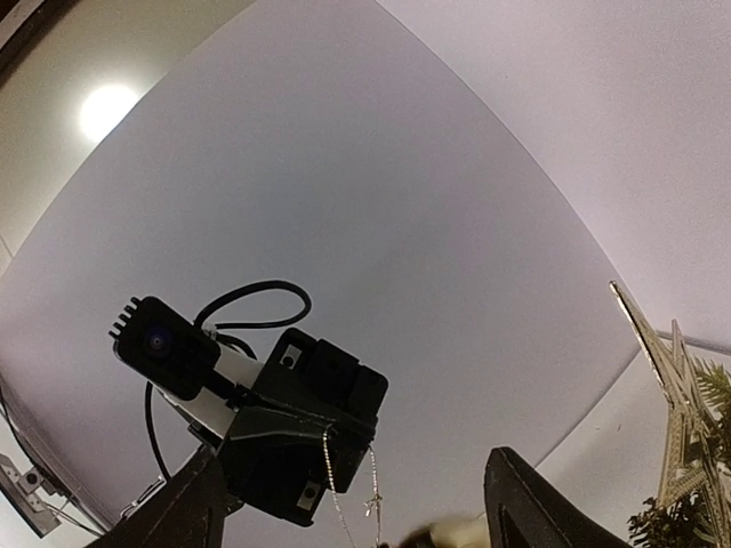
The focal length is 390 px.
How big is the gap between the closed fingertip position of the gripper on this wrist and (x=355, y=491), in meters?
0.602

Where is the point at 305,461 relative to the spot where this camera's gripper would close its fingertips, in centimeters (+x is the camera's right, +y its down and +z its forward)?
(-2.6, 4.2, 8.9)

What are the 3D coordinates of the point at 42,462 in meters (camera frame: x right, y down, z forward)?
(-0.615, 0.368, 0.533)

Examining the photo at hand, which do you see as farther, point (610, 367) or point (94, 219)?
point (610, 367)

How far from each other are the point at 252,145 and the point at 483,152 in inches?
14.44

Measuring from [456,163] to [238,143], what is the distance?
34.4 centimetres

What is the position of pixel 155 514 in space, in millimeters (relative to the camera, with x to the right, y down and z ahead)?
(-41, 48, 62)

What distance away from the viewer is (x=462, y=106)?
23.23 inches

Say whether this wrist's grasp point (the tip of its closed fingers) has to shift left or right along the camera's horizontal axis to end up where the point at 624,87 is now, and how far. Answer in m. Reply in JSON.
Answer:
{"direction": "right", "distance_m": 0.302}

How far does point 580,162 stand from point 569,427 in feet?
1.549

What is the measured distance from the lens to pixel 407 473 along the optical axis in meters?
0.605

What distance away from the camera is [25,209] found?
0.909 metres

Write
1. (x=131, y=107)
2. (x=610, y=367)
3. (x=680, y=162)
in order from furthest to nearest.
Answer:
(x=610, y=367) > (x=131, y=107) > (x=680, y=162)

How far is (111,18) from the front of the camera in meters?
0.910

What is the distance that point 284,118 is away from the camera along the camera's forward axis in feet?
1.877

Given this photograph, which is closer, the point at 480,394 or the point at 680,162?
the point at 680,162

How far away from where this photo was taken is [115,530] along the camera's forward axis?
0.055 metres

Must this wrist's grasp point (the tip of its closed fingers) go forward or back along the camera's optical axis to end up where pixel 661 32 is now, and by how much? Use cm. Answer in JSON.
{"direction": "forward", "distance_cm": 15.2}

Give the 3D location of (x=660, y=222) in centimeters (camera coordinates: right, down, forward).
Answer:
(42.7, -7.4, 43.7)

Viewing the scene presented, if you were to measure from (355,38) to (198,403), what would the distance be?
60.7 cm

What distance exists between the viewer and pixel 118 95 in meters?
0.935

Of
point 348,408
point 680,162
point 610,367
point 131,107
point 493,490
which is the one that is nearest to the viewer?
point 493,490

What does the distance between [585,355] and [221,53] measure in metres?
0.826

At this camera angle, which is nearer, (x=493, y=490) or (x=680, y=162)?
(x=493, y=490)

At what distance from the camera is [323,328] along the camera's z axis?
58.8 centimetres

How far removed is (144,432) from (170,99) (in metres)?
0.566

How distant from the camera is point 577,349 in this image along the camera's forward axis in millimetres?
618
